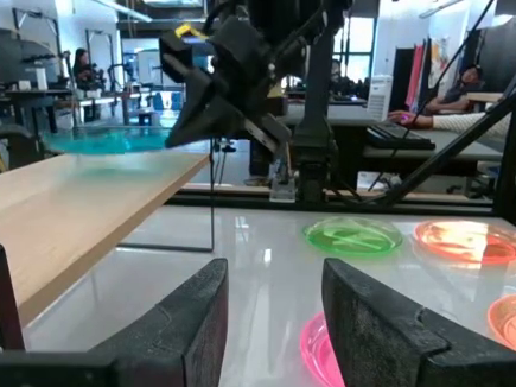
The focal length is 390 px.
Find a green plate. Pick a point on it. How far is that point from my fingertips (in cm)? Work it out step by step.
Where the fingertips would meet: at (277, 282), depth ≈ 11.0 cm
Green plate: at (361, 236), depth ≈ 61.5 cm
Forward = object depth − fingertip depth = 61.5 − 11.0 = 50.5 cm
Right of the fingertips ≈ 18.2 cm
Down from the fingertips ≈ 1.6 cm
Straight-line distance = √(forward² + right² + down²) = √(50.5² + 18.2² + 1.6²) = 53.7 cm
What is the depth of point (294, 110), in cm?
114.0
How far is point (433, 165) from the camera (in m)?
0.708
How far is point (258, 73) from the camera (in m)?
0.389
